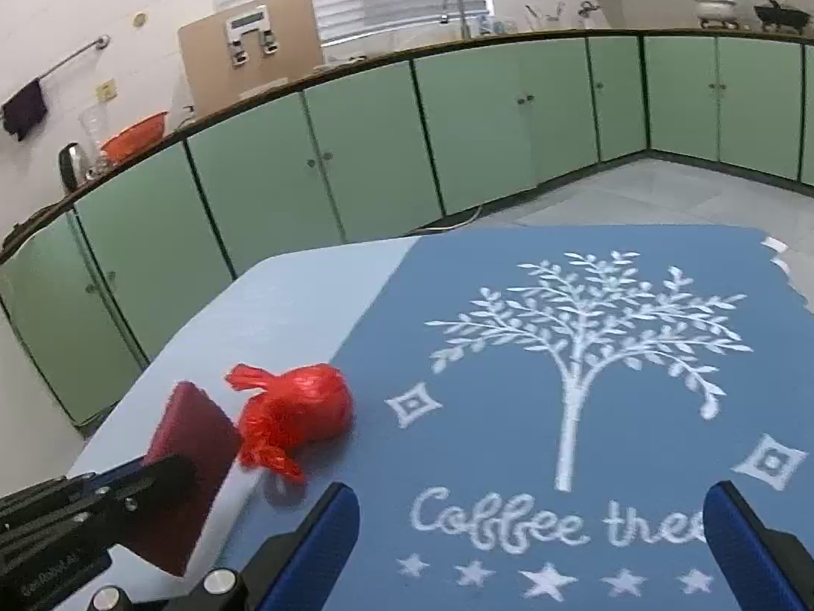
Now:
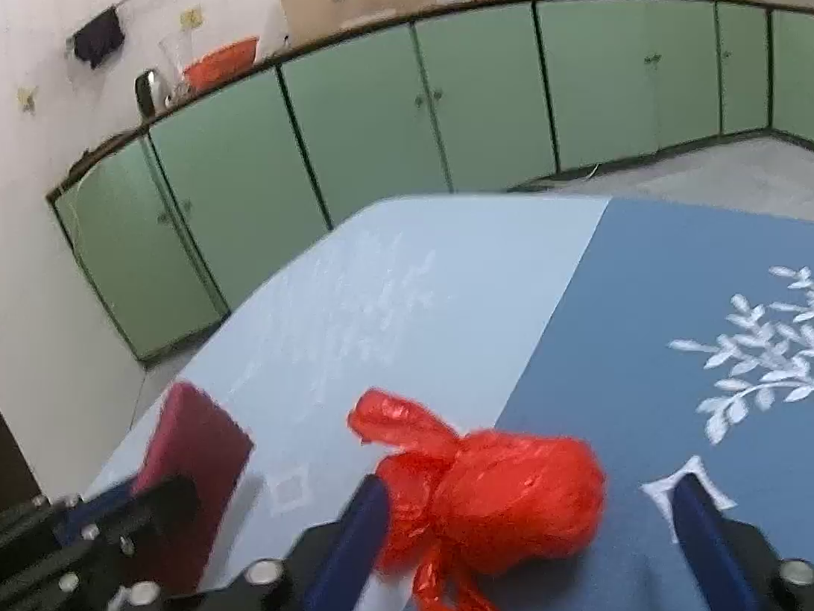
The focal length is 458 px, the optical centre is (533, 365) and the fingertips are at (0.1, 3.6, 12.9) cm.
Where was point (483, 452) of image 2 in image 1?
[281, 374]
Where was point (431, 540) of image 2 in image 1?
[265, 436]
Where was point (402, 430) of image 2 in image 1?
[253, 381]
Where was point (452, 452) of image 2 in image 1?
[272, 382]
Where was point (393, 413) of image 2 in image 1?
[249, 373]
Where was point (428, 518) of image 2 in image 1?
[261, 420]
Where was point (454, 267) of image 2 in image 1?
[306, 296]
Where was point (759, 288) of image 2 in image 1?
[505, 279]
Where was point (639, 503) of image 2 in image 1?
[384, 409]
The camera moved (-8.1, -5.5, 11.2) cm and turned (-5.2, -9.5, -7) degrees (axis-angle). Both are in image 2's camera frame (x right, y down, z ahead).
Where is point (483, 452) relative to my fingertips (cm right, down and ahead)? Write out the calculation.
In image 1: (281, 374)
Lens distortion: significant, but it mostly cancels in the depth
Corrected for the turn = (281, 374) rotated by (5.2, 9.5, 7) degrees = (374, 309)
Parallax in y = 309 - 452 = -143 px
Pixels from centre = 309 - 365 = -56 px
Depth = (focal length × move down - pixels from centre × move ahead) / parallax = (458 × (-5.5) - (-56) × 11.2) / (-143) = (-2519 - (-627.2)) / (-143) = -1891.8 / (-143) = 13.2 cm
Right of the camera = (x - centre x) × depth / focal length = (483 - 533) × 13.2 / 458 = -1.4 cm
Down from the camera = (y - centre y) × depth / focal length = (452 - 365) × 13.2 / 458 = 2.5 cm
From the fingertips = (right, down, depth) - fingertips = (-1.4, 2.5, 13.2) - (0.1, 3.6, 12.9) = (-1.5, -1.1, 0.3) cm
Between the fingers? maybe
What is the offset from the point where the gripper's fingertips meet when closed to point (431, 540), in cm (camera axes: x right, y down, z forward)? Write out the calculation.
In image 1: (265, 436)
Lens distortion: significant, but it mostly cancels in the depth
Corrected for the turn = (265, 436) rotated by (5.2, 9.5, 7) degrees = (356, 364)
Parallax in y = 364 - 540 = -176 px
Pixels from centre = 364 - 365 = -1 px
Depth = (focal length × move down - pixels from centre × move ahead) / parallax = (458 × (-5.5) - (-1) × 11.2) / (-176) = (-2519 - (-11.2)) / (-176) = -2507.8 / (-176) = 14.2 cm
Right of the camera ≈ -3.4 cm
Down from the camera ≈ 5.9 cm
From the fingertips = (right, down, depth) - fingertips = (-3.4, 5.9, 14.2) - (0.1, 3.6, 12.9) = (-3.5, 2.3, 1.3) cm
Between the fingers? no
